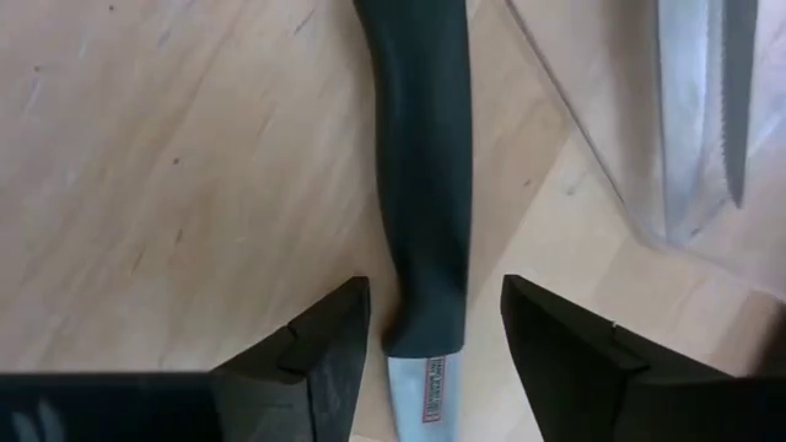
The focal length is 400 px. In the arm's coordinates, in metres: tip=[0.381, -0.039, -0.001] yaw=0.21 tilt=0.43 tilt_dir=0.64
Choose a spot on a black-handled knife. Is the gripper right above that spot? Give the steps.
Black-handled knife: pixel (424, 161)
Going straight down, the gripper lands at: (432, 289)
Offset right in the picture ~ -0.005 m
Offset up in the picture ~ 0.035 m
Picture right, in the arm's axes = (cos(yaw), sin(yaw)) = (cos(0.21), sin(0.21)) = (0.978, 0.208)
Picture up, in the arm's axes = (-sin(yaw), cos(yaw)) = (-0.208, 0.978)
Move = offset right * picture right + offset up * picture up = -0.005 * (0.978, 0.208) + 0.035 * (-0.208, 0.978) = (-0.012, 0.033) m
Goal = tip + move = (0.381, -0.039) + (-0.012, 0.033) = (0.369, -0.006) m
Distance to move = sqrt((-0.012)**2 + 0.033**2) = 0.035 m
Lined up (within 0.02 m)? 0.035 >= 0.02, so no
